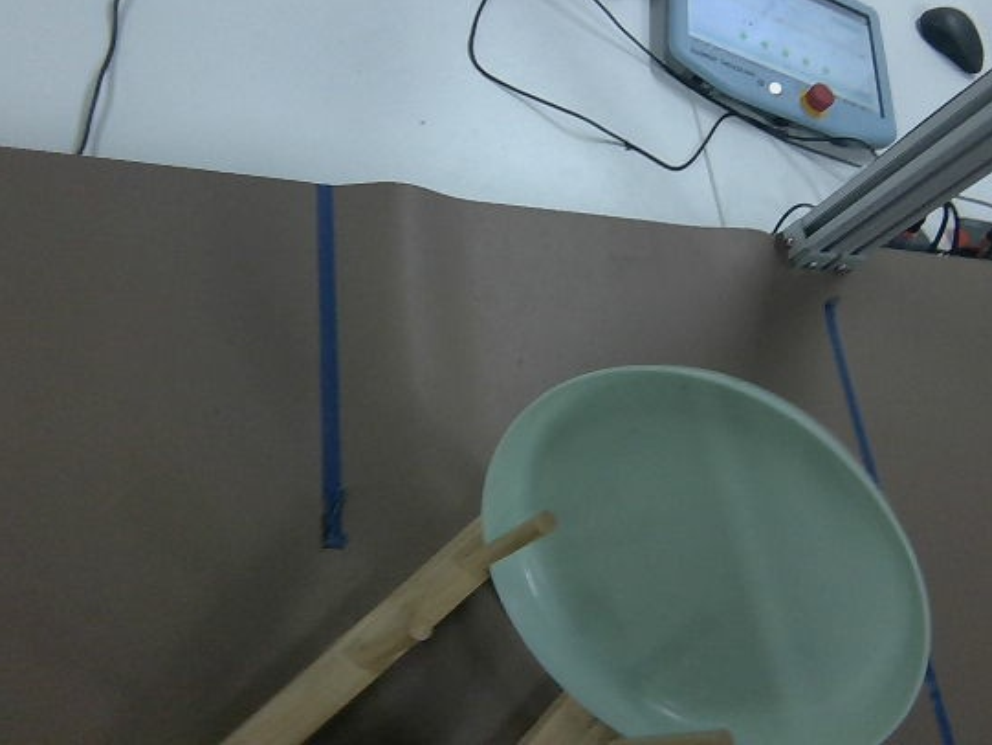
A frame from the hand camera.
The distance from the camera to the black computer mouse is 113cm.
